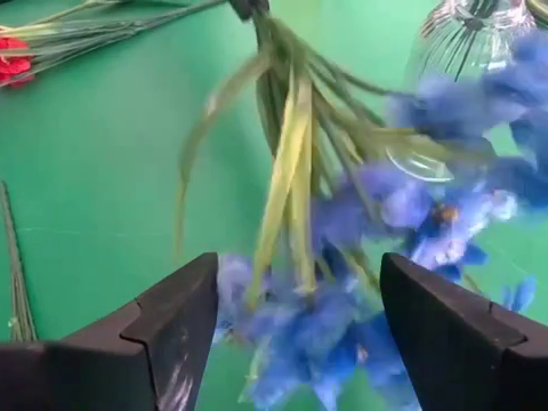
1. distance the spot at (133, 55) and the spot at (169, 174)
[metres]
approximately 0.161 metres
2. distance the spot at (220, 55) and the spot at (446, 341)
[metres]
approximately 0.337 metres
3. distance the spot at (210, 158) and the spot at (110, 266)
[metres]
approximately 0.107 metres
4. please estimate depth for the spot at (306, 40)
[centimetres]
approximately 35.4 centimetres
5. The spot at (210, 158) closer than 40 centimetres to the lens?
yes
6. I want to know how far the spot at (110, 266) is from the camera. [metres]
approximately 0.243 metres
